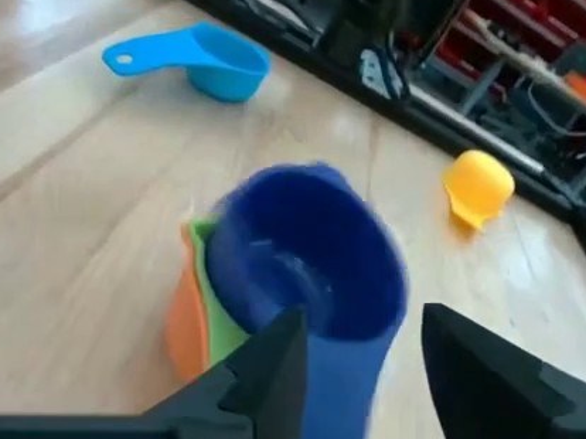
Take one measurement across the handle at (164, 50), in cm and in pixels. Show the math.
Physical size ≈ 6.8 cm
Endpoints: (103, 56), (202, 47)
Size in the image = √((202 − 103)² + (56 − 47)²) = 99 px
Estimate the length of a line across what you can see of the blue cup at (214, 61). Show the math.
Physical size ≈ 10.2 cm
Endpoints: (128, 40), (267, 75)
Size in the image = √((267 − 128)² + (75 − 40)²) = 143 px
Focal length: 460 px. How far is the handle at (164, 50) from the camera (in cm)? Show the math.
Depth = focal length × physical size / size in the image = 460 × 6.8 / 99 = 31.6 cm
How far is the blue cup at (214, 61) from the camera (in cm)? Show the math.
Depth = focal length × physical size / size in the image = 460 × 10.2 / 143 = 32.8 cm
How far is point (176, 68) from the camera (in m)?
0.36
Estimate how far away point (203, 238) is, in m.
0.17
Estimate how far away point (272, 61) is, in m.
0.47
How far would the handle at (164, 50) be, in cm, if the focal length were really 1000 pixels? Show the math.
Depth = focal length × physical size / size in the image = 1000 × 6.8 / 99 = 68.7 cm
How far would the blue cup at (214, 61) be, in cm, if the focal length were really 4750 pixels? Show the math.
Depth = focal length × physical size / size in the image = 4750 × 10.2 / 143 = 338.8 cm
